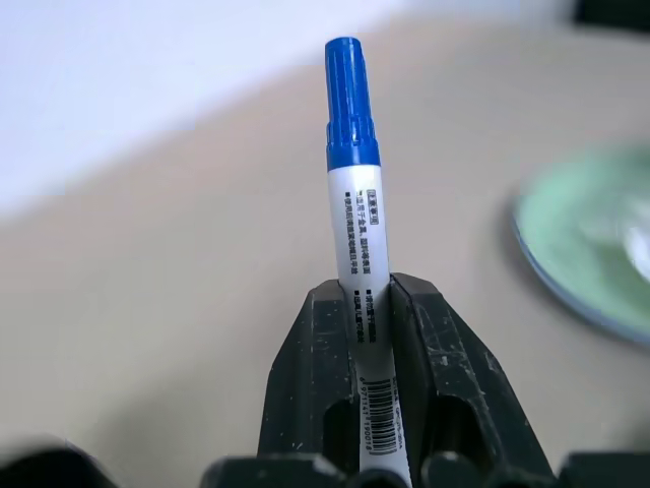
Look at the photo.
Euclidean the spot at [576, 258]–the blue-capped marker seen at [355, 177] = 23.0 centimetres
the spot at [342, 161] to the spot at [320, 370] straight line = 4.8 centimetres
the spot at [341, 370] distance from the spot at [567, 214] = 28.3 centimetres
